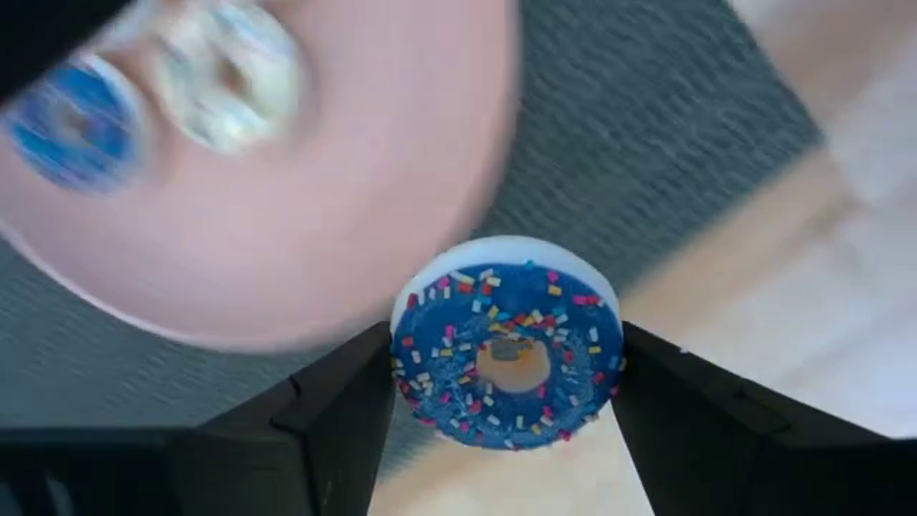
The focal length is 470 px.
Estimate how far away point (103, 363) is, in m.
0.208
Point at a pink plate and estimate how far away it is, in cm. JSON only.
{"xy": [255, 250], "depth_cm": 18.0}
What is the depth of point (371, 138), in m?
0.167
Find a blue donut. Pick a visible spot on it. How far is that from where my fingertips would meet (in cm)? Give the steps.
Where the fingertips would meet: pixel (504, 344), depth ~ 11.0 cm
Blue donut: pixel (497, 308), depth ~ 8.8 cm
Forward = object depth - fingertip depth = 8.8 - 11.0 = -2.2 cm
Right of the fingertips ~ -0.3 cm
Down from the fingertips ~ -1.0 cm
Total distance = sqrt(forward**2 + right**2 + down**2) = sqrt((-2.2)**2 + (-0.3)**2 + (-1.0)**2) = 2.4 cm
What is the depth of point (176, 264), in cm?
18.1
